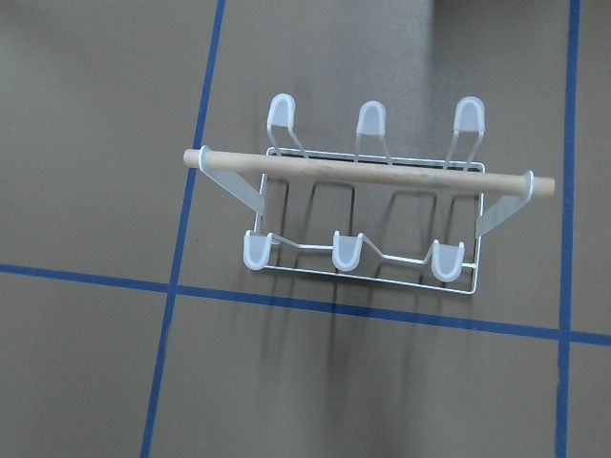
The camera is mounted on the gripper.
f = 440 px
From where this photo was taken, how far away is the spot at column 91, row 426? A rough figure will do. Reply in plain English. Answer: The camera sees the spot at column 91, row 426 at a depth of 477 millimetres.
From where this photo was taken, how far away is the spot at column 598, row 359? A rough figure will do. Reply in plain English. Answer: The camera sees the spot at column 598, row 359 at a depth of 407 millimetres.
From where this photo was taken, how far away is the spot at column 115, row 275? A rough figure will do. Reply in plain English. Answer: The camera sees the spot at column 115, row 275 at a depth of 503 millimetres.
From where this photo was taken, how far away is the spot at column 312, row 220? A rough figure will do. Reply in plain English. Answer: The camera sees the spot at column 312, row 220 at a depth of 475 millimetres.
From where this photo was taken, how far away is the spot at column 367, row 131? A rough figure will do. Reply in plain English. Answer: The camera sees the spot at column 367, row 131 at a depth of 320 millimetres.
From where this photo was taken, how far away is the spot at column 399, row 63? A rough figure will do. Reply in plain English. Answer: The camera sees the spot at column 399, row 63 at a depth of 489 millimetres.
